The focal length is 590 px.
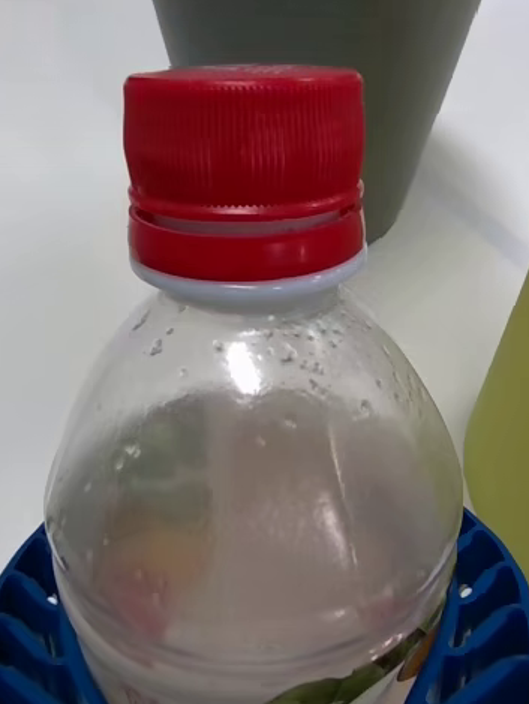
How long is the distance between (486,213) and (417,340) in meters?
0.130

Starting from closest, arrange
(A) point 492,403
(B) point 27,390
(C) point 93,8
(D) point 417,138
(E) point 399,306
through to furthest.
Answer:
(A) point 492,403 < (D) point 417,138 < (B) point 27,390 < (E) point 399,306 < (C) point 93,8

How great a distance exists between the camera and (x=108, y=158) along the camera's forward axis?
1.613ft

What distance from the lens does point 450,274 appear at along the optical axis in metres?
0.421

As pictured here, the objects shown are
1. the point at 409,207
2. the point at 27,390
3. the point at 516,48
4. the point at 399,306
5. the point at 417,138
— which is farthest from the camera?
the point at 516,48

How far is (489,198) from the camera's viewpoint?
17.89 inches

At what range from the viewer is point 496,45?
54.5 centimetres

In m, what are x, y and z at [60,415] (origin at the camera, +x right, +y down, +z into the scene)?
(-0.128, 0.040, 0.372)

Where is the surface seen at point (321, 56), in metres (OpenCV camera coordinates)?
(0.026, -0.136, 0.261)

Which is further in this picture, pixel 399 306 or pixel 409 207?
pixel 409 207

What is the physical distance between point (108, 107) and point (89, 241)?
163 millimetres

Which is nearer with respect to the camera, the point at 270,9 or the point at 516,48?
the point at 270,9

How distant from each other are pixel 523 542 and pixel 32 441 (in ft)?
0.919

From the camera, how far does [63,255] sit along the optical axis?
0.438m

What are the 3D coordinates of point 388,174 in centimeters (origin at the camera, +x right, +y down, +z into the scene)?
(7.8, -11.1, 36.3)

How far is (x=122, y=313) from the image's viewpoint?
411 millimetres

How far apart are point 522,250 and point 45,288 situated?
348 mm

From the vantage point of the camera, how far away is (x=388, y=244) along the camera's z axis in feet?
1.435

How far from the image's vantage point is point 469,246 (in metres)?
0.432

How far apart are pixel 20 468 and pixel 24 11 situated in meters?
0.518

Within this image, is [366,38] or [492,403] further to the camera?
[492,403]

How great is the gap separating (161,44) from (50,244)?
26.8cm

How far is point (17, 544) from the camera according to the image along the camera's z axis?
0.332m
